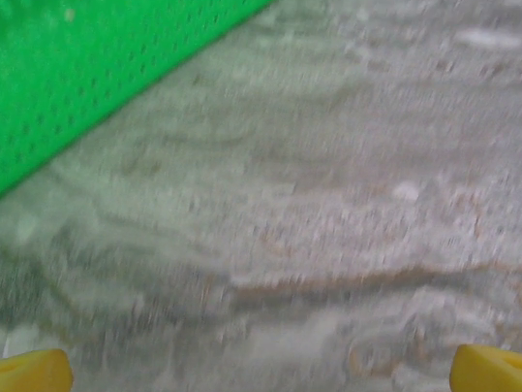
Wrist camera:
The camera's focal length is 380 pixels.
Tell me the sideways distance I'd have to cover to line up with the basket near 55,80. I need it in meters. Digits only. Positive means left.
0.083

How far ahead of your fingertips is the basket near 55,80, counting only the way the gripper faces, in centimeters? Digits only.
9.5

